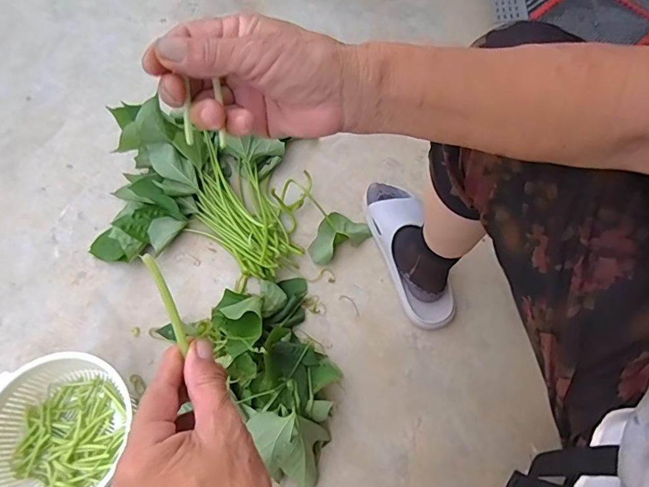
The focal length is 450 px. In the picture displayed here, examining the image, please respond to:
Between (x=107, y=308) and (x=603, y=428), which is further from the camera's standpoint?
(x=107, y=308)

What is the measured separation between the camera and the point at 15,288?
79.2 cm

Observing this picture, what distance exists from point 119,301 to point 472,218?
1.955ft

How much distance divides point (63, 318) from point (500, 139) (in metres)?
0.747

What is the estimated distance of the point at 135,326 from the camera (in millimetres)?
754

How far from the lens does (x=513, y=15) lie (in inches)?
41.86

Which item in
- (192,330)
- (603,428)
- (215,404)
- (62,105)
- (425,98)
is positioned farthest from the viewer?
(62,105)

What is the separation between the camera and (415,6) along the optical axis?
107.5 centimetres

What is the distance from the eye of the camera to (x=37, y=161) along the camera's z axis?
901mm

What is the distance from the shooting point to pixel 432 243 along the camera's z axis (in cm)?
61.1

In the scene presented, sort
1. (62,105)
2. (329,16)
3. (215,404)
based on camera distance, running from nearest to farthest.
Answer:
(215,404)
(62,105)
(329,16)

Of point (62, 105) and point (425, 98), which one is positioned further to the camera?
point (62, 105)

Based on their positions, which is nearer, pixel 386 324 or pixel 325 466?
pixel 325 466

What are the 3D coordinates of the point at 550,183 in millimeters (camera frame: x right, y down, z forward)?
(185, -49, 371)

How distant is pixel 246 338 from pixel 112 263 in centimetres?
31.7

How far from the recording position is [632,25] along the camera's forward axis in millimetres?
1019

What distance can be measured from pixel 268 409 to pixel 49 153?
0.686 m

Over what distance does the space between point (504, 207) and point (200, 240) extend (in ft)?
1.825

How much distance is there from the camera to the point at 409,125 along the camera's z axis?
0.315 metres

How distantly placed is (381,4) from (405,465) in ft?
3.283

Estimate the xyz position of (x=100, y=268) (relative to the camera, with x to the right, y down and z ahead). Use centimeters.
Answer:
(-39.8, 4.4, 80.4)

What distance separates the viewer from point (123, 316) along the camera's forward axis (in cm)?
76.4

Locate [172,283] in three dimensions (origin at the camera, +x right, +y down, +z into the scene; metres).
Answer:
(-0.264, 0.069, 0.787)
